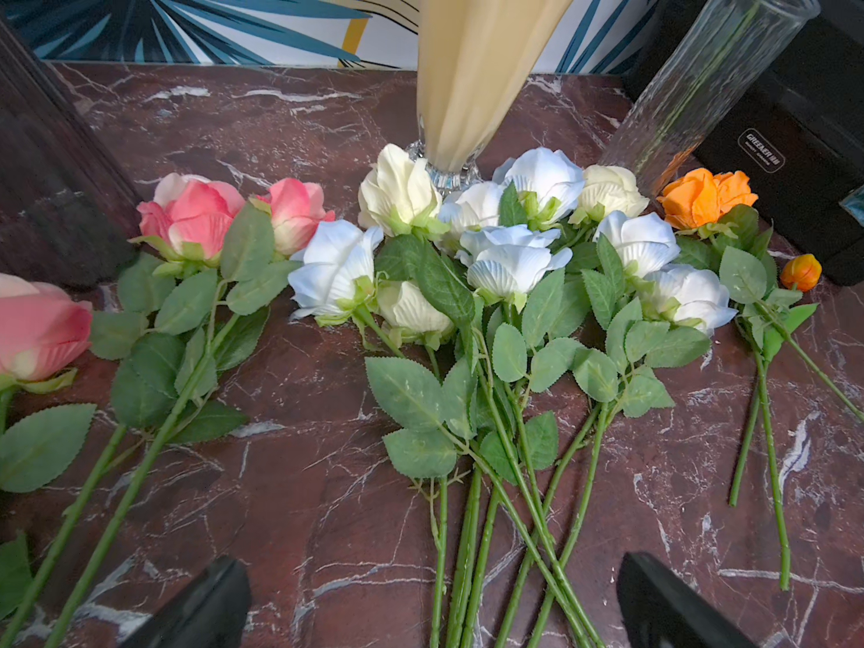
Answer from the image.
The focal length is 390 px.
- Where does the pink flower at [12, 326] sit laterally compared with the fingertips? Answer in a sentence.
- The lateral shift required before the jaws line up with the pink flower at [12, 326] is 234mm to the left.
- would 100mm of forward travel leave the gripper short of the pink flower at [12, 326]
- yes
